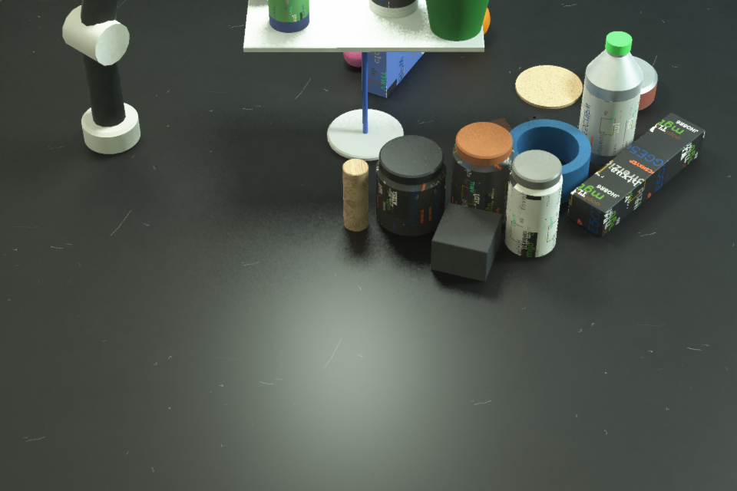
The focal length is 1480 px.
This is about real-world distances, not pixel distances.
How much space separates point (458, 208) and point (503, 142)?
0.094 meters

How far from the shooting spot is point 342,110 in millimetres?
1919

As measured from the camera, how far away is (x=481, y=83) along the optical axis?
1.959 m

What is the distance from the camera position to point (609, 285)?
169.1 cm

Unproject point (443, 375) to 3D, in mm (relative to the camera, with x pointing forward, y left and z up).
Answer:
(1596, -80, -140)

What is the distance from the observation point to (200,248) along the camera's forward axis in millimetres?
1738

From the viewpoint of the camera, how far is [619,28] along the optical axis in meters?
2.044

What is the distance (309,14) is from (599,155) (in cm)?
39.9

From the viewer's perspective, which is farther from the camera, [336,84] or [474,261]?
[336,84]

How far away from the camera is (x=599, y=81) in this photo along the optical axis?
176.4 cm

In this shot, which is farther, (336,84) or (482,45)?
(336,84)

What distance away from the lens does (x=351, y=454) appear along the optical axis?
1.520m

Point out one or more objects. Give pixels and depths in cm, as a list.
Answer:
- cylinder [355,194]: 171.5 cm
- bottle [611,99]: 176.8 cm

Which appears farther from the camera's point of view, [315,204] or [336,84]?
[336,84]

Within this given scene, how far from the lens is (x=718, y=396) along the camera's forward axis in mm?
1573

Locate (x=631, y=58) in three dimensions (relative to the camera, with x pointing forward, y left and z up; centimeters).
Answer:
(176.1, -31.2, 22.2)

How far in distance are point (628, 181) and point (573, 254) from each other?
4.51 inches

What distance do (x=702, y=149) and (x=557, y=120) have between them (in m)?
0.191
